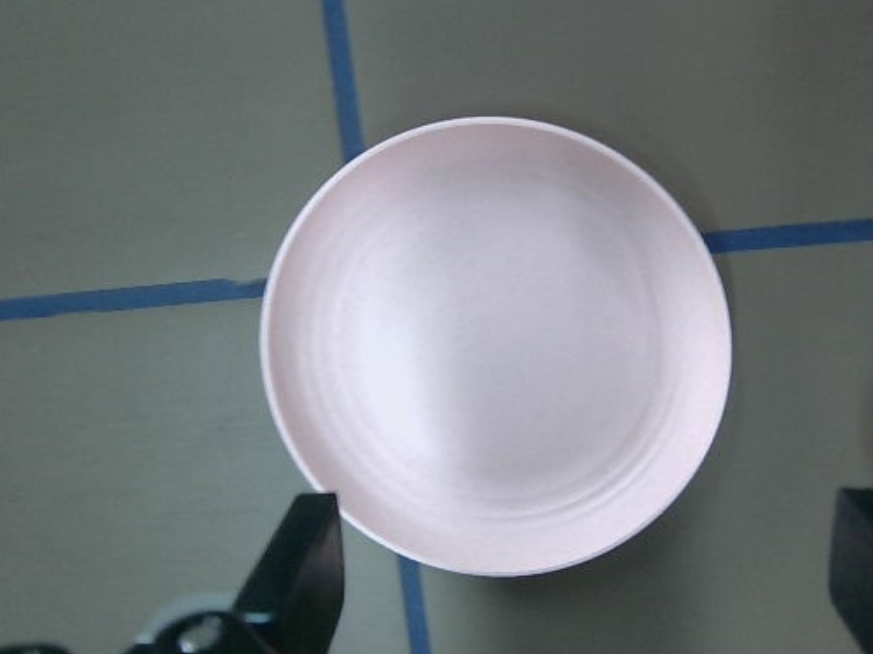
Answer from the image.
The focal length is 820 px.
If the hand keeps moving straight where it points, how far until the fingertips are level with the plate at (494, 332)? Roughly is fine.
approximately 206 millimetres
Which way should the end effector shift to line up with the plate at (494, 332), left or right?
left
